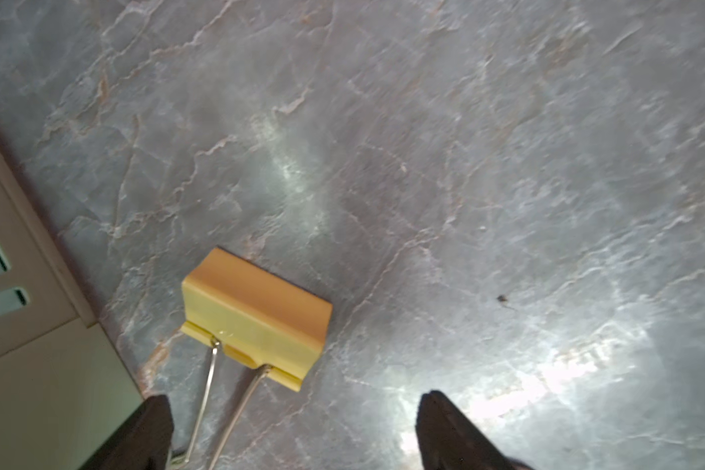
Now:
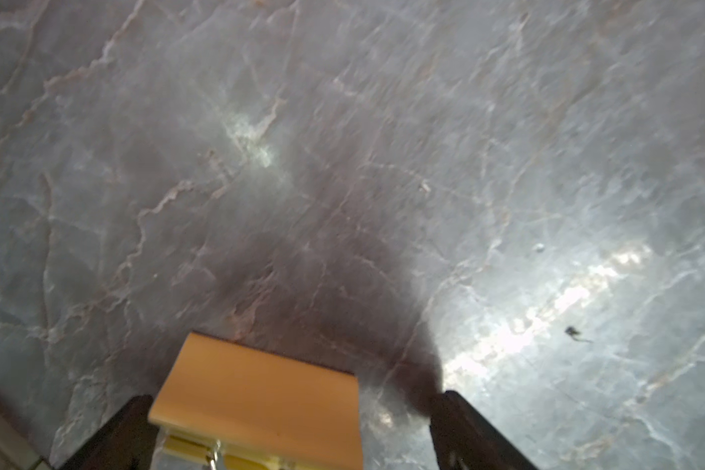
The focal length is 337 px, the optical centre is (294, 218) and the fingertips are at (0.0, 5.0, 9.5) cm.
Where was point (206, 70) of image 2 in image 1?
[261, 60]
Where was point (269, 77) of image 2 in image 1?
[304, 72]
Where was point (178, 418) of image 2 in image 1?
[201, 289]
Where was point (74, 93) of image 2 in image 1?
[168, 62]
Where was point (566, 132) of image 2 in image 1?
[511, 144]
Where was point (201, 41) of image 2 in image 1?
[261, 40]
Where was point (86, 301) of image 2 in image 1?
[146, 210]
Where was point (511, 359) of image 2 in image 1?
[452, 313]
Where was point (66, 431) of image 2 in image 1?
[111, 308]
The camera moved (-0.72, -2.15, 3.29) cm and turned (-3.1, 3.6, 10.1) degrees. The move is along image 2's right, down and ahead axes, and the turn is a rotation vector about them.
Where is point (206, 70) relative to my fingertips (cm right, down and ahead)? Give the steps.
Same point in image 1: (261, 60)
Lens distortion: small, but non-square pixels can throw off triangulation
Depth by eye ≈ 8.7 cm
Right of the camera ≈ -2.3 cm
Down from the camera ≈ -3.6 cm
From the fingertips = (right, down, depth) - fingertips = (-2.3, -3.6, 8.7) - (0.0, 5.0, 9.5) = (-2.3, -8.6, -0.8) cm
If I closed now, would that point be between the fingertips? no
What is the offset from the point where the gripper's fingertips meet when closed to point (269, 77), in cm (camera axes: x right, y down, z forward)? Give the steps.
Same point in image 1: (304, 72)
Lens distortion: small, but non-square pixels can throw off triangulation
Depth by eye ≈ 8.6 cm
Right of the camera ≈ -0.6 cm
Down from the camera ≈ -3.4 cm
From the fingertips = (right, down, depth) - fingertips = (-0.6, -3.4, 8.6) - (0.0, 5.0, 9.5) = (-0.6, -8.4, -0.9) cm
If I closed now, would that point be between the fingertips? no
